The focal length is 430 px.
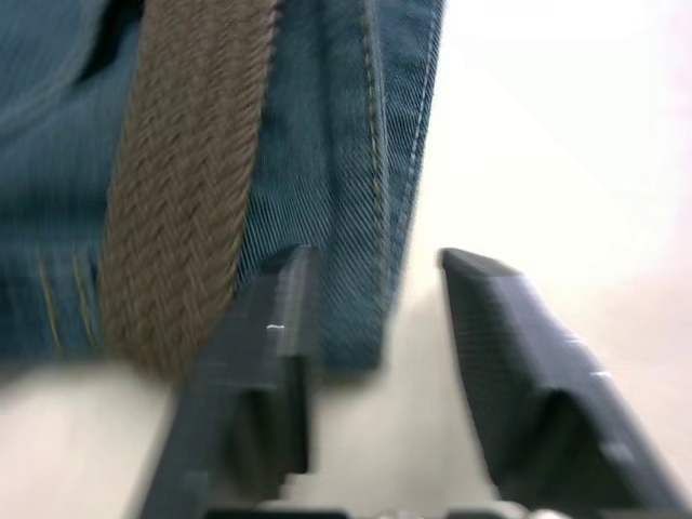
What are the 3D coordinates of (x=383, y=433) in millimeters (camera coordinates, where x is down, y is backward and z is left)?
(37, -89, -8)

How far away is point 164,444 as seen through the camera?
0.06m

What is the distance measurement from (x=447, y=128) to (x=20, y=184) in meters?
0.11

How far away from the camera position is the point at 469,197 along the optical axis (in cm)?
11.6

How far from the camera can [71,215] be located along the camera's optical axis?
0.324ft

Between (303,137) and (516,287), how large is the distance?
0.202ft

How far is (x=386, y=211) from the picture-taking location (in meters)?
0.10

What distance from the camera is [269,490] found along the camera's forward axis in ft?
0.21

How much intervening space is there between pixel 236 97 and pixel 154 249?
0.04 m

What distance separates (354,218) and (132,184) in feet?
0.16

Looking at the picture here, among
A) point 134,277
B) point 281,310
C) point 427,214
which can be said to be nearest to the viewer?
point 281,310

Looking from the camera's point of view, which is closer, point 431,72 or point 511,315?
point 511,315

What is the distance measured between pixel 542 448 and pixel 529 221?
0.221ft

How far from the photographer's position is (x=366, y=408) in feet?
0.30

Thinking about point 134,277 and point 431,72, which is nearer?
point 134,277

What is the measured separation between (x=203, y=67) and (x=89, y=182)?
0.04 metres

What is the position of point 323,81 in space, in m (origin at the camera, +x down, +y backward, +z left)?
(-0.045, -0.109, 0.006)

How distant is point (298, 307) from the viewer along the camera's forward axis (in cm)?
6.9

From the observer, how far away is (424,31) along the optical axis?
0.412 ft

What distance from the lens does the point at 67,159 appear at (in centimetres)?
10.0

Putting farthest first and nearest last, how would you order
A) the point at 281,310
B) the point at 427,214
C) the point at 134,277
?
the point at 427,214 > the point at 134,277 > the point at 281,310

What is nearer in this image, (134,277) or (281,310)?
(281,310)

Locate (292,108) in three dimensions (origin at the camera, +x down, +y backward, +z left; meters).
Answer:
(-0.037, -0.106, 0.014)
